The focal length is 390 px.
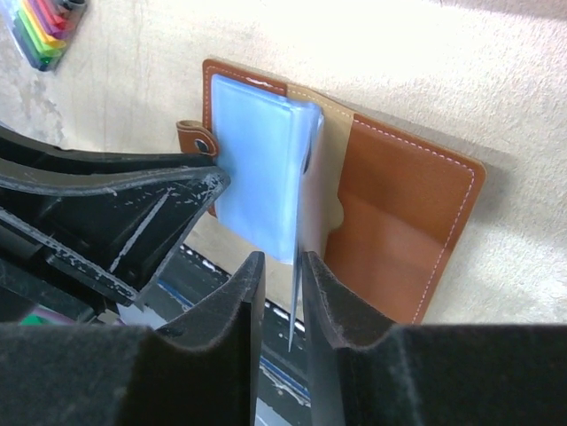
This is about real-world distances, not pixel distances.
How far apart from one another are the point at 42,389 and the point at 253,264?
0.10m

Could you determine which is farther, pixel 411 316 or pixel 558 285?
pixel 411 316

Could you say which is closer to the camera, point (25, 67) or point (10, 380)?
point (10, 380)

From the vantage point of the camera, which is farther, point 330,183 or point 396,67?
point 330,183

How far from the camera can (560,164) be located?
0.434 feet

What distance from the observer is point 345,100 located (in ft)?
0.57

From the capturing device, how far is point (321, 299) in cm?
9.5

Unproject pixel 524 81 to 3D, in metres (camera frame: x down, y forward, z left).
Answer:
(-0.045, 0.129, -0.082)

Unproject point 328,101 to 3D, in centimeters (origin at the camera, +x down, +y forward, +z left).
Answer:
(-5.1, 17.7, -2.0)

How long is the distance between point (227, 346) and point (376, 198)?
12.7cm

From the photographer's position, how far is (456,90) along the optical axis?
0.14 m

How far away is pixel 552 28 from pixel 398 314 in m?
0.14

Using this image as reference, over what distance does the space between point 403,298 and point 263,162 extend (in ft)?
0.33

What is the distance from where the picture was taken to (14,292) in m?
0.17

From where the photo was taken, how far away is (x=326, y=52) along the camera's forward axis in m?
0.17

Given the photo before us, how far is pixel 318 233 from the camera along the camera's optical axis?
0.653 ft

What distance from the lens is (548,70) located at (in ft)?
0.41

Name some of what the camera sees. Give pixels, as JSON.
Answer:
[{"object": "single clear sleeve", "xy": [306, 200]}]
